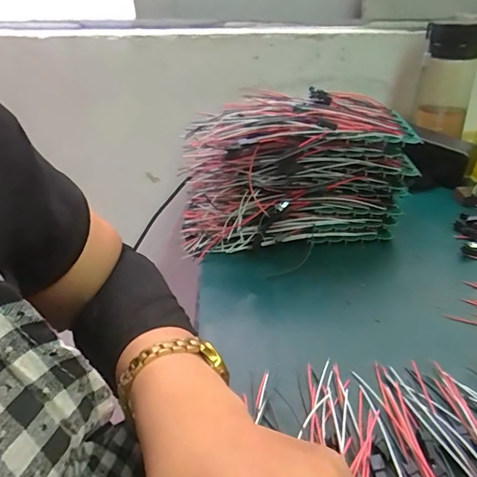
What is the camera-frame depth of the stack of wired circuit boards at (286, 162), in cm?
42.5
